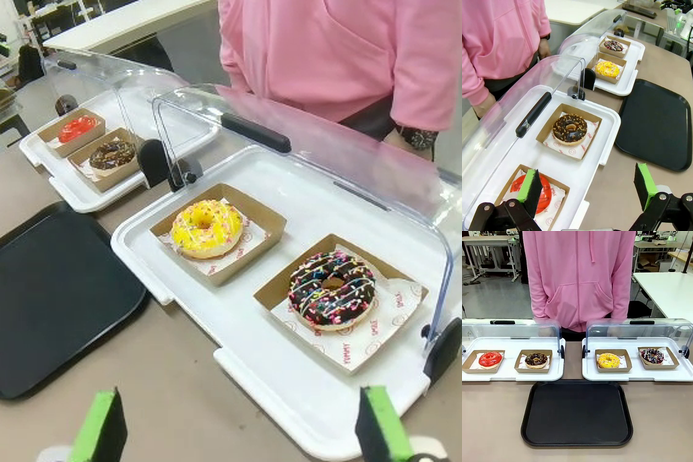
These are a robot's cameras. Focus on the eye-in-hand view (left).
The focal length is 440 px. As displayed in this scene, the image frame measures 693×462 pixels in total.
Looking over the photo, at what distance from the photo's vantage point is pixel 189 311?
487 millimetres

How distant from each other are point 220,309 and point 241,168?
0.910 feet

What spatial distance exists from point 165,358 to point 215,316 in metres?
0.072

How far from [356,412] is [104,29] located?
1.696 m

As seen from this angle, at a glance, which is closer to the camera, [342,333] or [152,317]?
[342,333]

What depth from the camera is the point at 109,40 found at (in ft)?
4.772

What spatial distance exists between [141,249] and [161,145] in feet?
0.610

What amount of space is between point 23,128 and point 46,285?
2.597 m

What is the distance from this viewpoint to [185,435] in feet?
1.295

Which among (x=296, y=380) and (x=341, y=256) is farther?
(x=341, y=256)

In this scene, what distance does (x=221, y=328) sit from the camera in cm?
47.6

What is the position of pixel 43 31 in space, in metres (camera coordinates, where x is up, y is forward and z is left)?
(2.053, 3.888, 1.875)

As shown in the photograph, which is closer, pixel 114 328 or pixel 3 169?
pixel 114 328

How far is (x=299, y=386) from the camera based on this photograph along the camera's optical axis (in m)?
0.399

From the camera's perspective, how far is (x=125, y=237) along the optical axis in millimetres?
612

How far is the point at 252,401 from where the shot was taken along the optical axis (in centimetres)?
41.0

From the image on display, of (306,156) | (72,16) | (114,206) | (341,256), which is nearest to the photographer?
(306,156)

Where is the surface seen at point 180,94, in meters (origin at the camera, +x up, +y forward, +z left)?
(0.174, 0.544, 0.063)

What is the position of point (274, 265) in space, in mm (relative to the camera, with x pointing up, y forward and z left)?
(-42, 536, -54)

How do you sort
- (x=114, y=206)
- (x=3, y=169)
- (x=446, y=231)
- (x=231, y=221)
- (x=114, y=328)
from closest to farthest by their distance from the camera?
(x=446, y=231), (x=114, y=328), (x=231, y=221), (x=114, y=206), (x=3, y=169)

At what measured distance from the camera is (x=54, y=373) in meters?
0.482

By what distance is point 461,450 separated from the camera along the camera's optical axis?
32.4cm

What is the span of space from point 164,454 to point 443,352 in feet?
0.907
